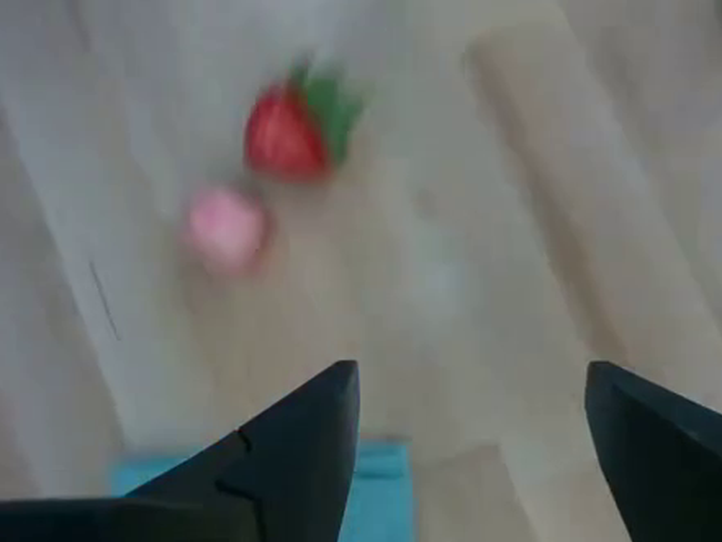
- the red strawberry seen at <284, 138> vert. offset from the tool axis, wrist cam (cm; count down as positive): -4.2
- the small pink fruit vert. offset from the tool axis, wrist cam (cm; use signs: + is down): -1.2
- sideways move to the red strawberry seen at <284, 138> (cm; positive means right): -6.3
